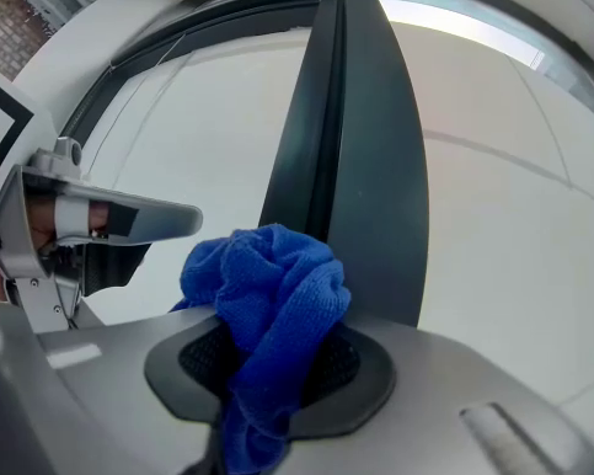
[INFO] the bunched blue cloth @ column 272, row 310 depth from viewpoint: 8.4 centimetres
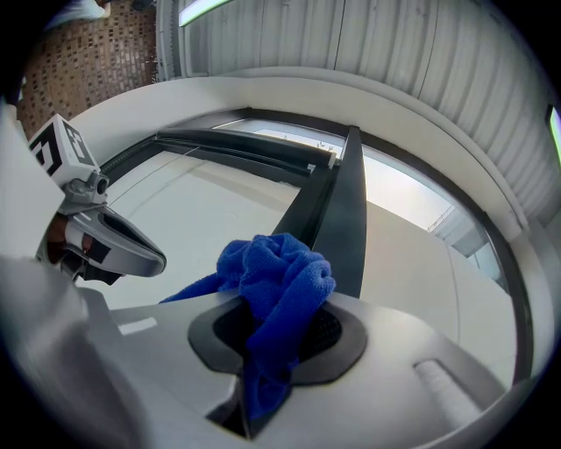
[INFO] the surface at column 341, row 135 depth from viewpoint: 84.4 centimetres
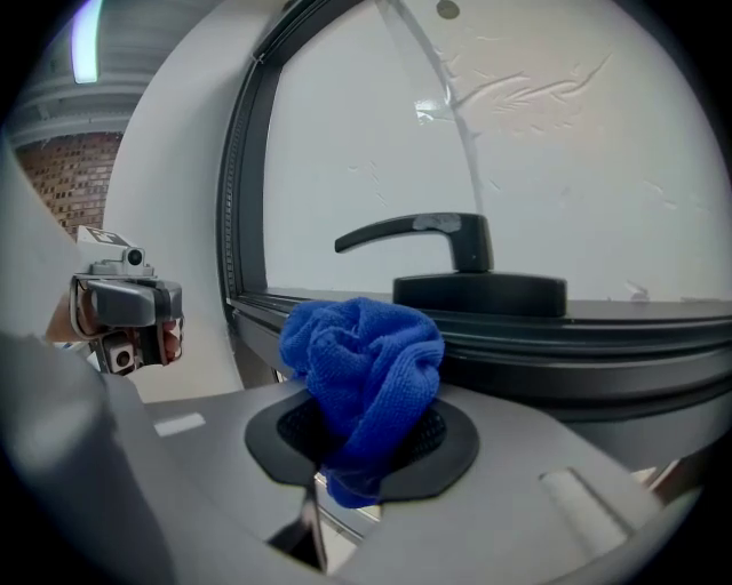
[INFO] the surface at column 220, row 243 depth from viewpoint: 32.0 centimetres
